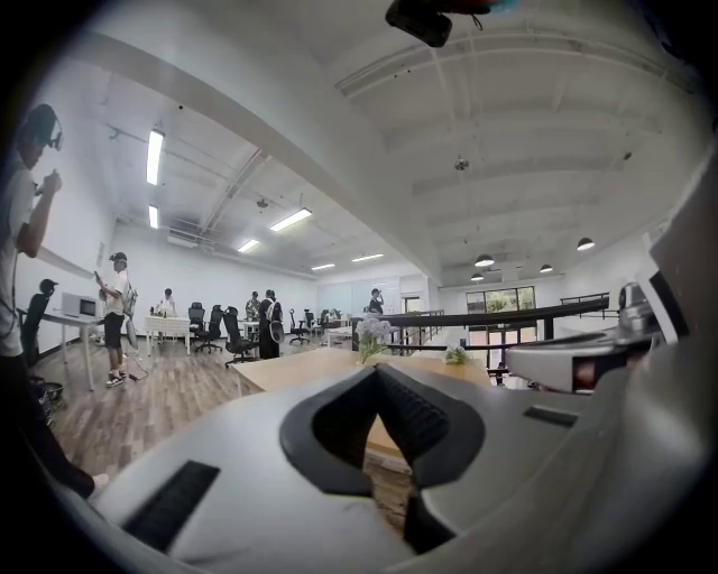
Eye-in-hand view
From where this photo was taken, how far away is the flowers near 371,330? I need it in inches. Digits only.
23.8

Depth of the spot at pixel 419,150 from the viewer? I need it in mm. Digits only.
2150

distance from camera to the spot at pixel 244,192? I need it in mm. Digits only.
2692

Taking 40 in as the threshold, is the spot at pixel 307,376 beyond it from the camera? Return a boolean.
False

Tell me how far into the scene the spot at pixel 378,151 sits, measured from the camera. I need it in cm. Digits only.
187.5

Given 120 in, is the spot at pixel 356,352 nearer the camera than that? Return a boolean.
True

